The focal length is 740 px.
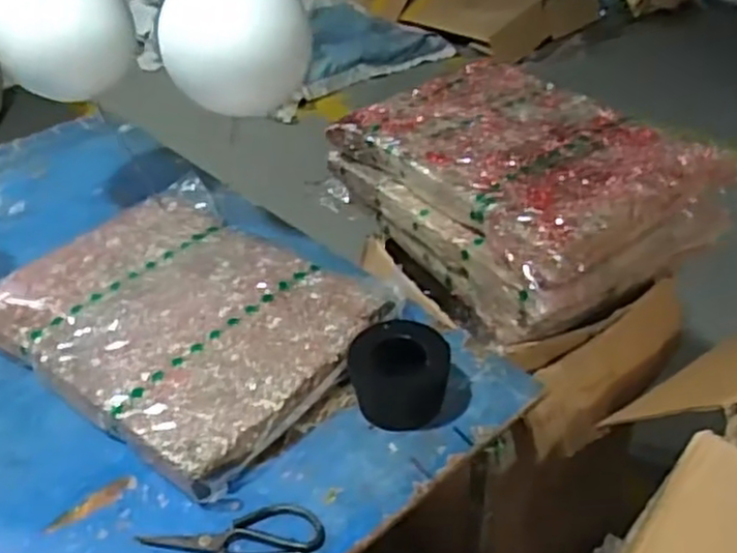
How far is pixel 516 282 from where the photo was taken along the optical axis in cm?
97.5

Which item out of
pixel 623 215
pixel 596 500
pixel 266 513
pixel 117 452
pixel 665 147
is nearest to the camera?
pixel 266 513

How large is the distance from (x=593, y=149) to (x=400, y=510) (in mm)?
631

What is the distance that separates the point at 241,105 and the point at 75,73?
32.7 centimetres

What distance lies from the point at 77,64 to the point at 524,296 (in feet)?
2.54

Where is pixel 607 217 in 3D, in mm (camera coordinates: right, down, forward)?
(317, -78, 986)

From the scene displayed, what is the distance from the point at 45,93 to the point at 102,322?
1.346ft

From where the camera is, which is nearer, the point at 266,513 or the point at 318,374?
the point at 266,513

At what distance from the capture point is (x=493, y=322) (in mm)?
1056

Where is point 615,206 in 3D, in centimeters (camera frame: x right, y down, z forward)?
(33.1, -9.4, 99.5)

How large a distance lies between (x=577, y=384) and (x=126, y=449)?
62.5 cm

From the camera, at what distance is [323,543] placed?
75.0 cm

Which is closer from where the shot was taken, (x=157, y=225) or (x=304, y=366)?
(x=304, y=366)

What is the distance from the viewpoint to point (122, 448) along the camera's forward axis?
865mm

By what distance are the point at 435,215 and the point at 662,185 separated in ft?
1.06

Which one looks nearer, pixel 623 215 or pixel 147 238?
pixel 623 215

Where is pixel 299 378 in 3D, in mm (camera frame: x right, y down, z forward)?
(-80, 119, 866)

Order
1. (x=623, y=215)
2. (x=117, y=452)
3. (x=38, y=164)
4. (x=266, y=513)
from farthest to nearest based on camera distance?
(x=38, y=164) → (x=623, y=215) → (x=117, y=452) → (x=266, y=513)

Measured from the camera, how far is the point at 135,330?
0.96 metres

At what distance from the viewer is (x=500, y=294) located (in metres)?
1.03

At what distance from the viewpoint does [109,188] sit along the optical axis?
141.9cm

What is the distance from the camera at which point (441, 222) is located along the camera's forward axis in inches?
43.71

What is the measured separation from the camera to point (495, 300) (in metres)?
1.04
